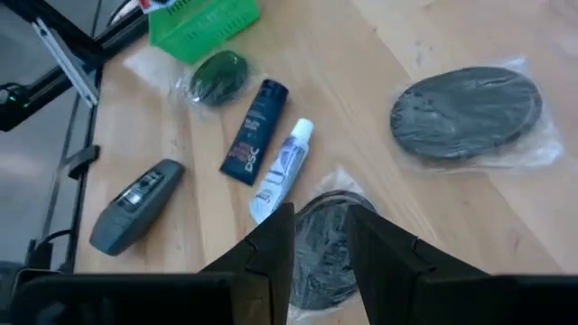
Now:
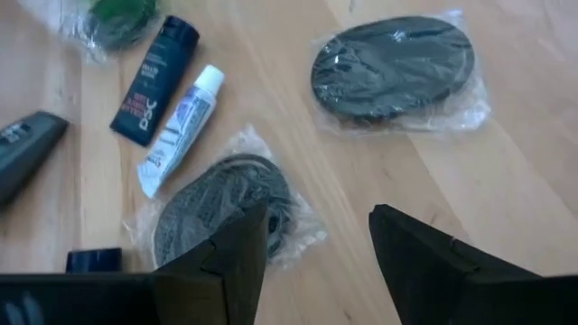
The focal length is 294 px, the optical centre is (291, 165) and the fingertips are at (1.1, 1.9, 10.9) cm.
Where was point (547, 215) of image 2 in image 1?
out of view
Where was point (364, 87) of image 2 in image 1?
[439, 132]
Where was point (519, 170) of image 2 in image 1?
out of view
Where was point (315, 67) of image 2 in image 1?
[393, 115]
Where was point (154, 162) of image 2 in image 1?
[265, 199]
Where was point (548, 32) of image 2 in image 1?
out of view
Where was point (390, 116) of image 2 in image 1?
[466, 156]
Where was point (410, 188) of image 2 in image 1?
[491, 217]
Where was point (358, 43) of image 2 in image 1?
[430, 93]
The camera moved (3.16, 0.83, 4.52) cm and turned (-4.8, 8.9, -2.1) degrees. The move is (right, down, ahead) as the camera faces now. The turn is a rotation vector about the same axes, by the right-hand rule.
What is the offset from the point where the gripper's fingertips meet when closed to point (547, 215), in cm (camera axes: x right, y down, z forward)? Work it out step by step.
Same point in image 1: out of view, so can't triangulate
Estimated depth ≈ 14.0 cm
Right of the camera ≈ 12.4 cm
Down from the camera ≈ 2.4 cm
Offset = (right, down, depth) - fingertips = (12.4, 2.4, 14.0) - (1.1, 1.9, 10.9) = (11.3, 0.5, 3.1) cm
Is that point where the fingertips would close? no
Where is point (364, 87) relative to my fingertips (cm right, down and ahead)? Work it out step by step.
Same point in image 1: (439, 132)
Lens distortion: small
Corrected for the turn = (439, 132) rotated by (4.8, -8.9, 2.1) degrees = (388, 114)
Shift in y = 114 - 87 = 27 px
Pixels from centre = 114 - 165 = -51 px
Depth = (focal length × move down - pixels from centre × move ahead) / shift = (294 × 0.83 - (-51) × 4.52) / 27 = (244.02 - (-230.52)) / 27 = 474.54 / 27 = 17.6 cm
Right of the camera = (x - centre x) × depth / focal length = (364 - 291) × 17.6 / 294 = 4.4 cm
Down from the camera = (y - centre y) × depth / focal length = (87 - 165) × 17.6 / 294 = -4.7 cm
Offset = (right, down, depth) - fingertips = (4.4, -4.7, 17.6) - (1.1, 1.9, 10.9) = (3.3, -6.6, 6.7) cm
Is that point where the fingertips would close? no
